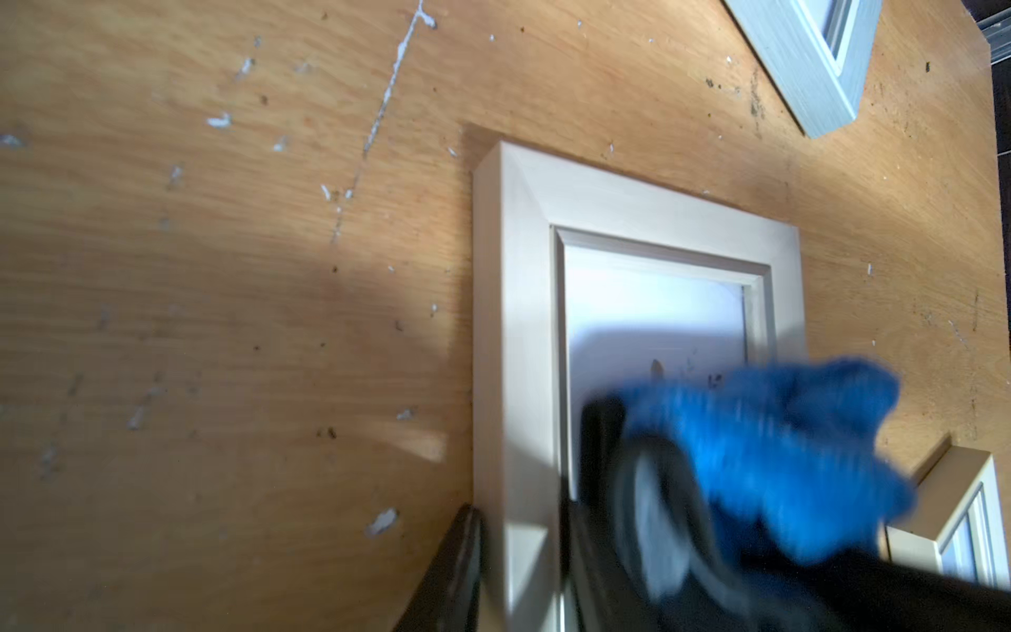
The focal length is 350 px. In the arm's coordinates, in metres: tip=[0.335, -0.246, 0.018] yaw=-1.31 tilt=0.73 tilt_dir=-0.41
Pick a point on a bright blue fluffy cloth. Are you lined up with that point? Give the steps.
Bright blue fluffy cloth: at (794, 448)
Going straight down, the gripper lands at: (515, 518)
Error right in the image: about 0.061 m
Error up in the image: about 0.018 m
Image right, in the arm's axes = (cos(yaw), sin(yaw)) = (cos(-1.31), sin(-1.31)) = (0.258, -0.966)
Image up, in the arm's axes = (-sin(yaw), cos(yaw)) = (0.966, 0.258)
Move = error right * image right + error up * image up = 0.061 * (0.258, -0.966) + 0.018 * (0.966, 0.258) = (0.033, -0.054) m
Target = tip + move = (0.335, -0.246) + (0.033, -0.054) = (0.368, -0.300) m
Length of the move = sqrt(0.033^2 + (-0.054)^2) = 0.063 m
Lined up (within 0.02 m)? 0.063 >= 0.02, so no
